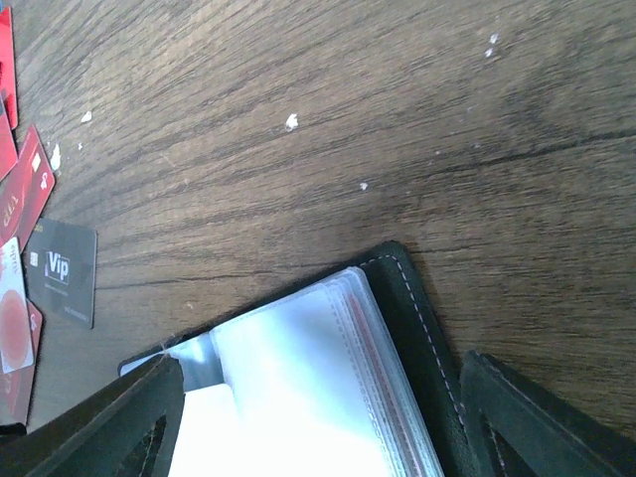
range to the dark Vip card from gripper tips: 8 inches
